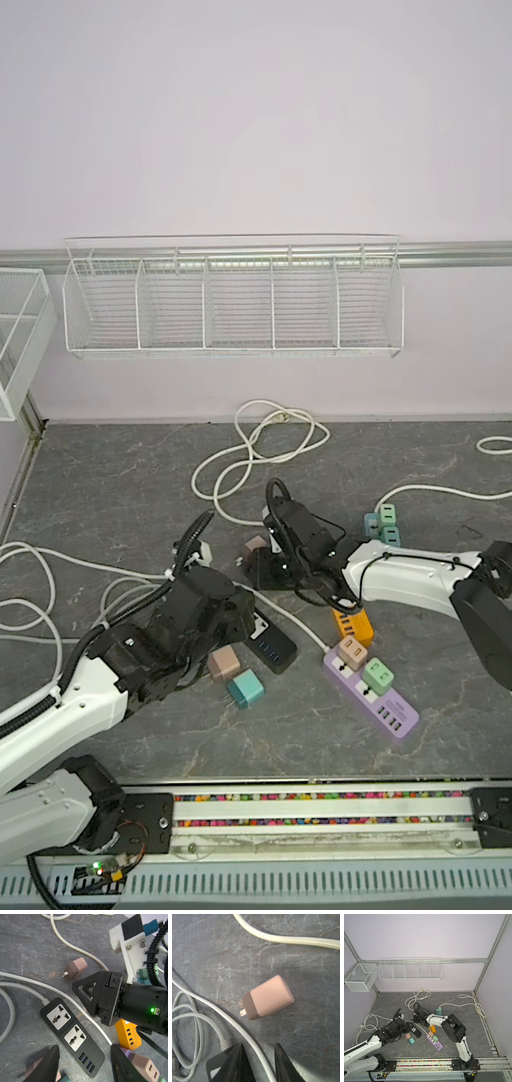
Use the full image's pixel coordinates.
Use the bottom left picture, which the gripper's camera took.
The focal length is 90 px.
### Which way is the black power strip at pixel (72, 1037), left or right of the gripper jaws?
Looks like left.

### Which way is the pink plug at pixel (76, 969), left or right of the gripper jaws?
Looks like left.

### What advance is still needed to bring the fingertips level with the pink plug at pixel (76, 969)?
Roughly 14.8 centimeters.

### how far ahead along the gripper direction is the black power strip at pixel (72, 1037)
That'd be 6.7 centimeters.

